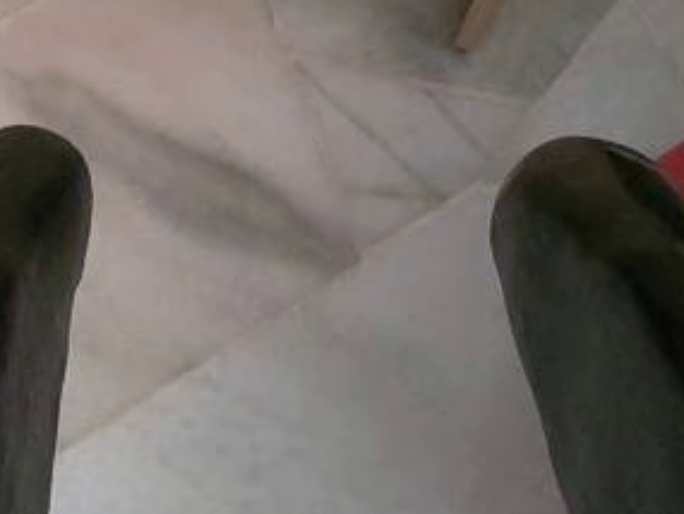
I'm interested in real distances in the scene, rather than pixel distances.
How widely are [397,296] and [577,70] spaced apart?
8.66 inches

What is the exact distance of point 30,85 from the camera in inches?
24.95

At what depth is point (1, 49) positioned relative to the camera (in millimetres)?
640

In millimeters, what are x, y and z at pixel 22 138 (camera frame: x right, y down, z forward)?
(-33, -12, 97)

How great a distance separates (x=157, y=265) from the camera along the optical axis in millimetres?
603

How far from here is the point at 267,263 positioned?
24.20 inches

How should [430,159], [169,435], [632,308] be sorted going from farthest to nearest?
[430,159] > [169,435] > [632,308]

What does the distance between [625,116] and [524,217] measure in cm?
62.3

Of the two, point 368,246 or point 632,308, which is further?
point 368,246

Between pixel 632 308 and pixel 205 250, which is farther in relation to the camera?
pixel 205 250

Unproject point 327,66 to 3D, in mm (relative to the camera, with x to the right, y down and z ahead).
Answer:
(-10, -133, 672)

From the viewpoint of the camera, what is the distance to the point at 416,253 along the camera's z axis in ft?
2.073

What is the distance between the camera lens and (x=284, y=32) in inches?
26.63

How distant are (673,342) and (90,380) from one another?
1.739 ft

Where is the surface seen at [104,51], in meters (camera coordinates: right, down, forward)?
(-0.164, -0.142, 0.650)

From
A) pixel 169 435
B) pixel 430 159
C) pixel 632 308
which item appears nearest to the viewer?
pixel 632 308

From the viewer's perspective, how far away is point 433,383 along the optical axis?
1.975 feet

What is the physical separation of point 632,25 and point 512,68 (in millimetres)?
103

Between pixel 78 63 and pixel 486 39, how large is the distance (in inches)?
11.39

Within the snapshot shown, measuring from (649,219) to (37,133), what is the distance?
0.060 meters

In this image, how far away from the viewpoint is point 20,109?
627 millimetres

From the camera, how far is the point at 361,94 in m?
0.668
